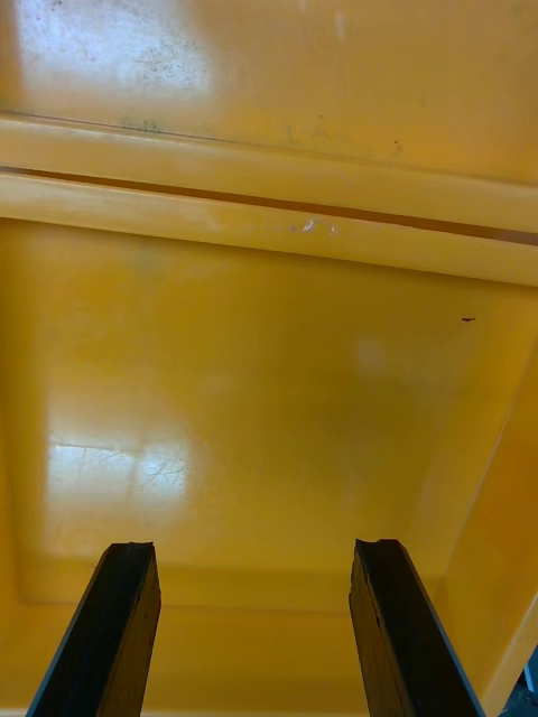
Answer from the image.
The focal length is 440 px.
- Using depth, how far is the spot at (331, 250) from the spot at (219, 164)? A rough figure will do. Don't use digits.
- fifty millimetres
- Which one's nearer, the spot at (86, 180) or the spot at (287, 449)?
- the spot at (86, 180)
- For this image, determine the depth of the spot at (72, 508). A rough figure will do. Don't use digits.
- two hundred seventy-nine millimetres
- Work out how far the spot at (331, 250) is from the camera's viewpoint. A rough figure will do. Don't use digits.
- one hundred sixty-one millimetres
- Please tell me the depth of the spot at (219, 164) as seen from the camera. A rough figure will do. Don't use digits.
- one hundred forty-nine millimetres
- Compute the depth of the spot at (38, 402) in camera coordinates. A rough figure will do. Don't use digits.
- two hundred fifty-one millimetres
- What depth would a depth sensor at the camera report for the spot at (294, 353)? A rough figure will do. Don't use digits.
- two hundred forty-seven millimetres
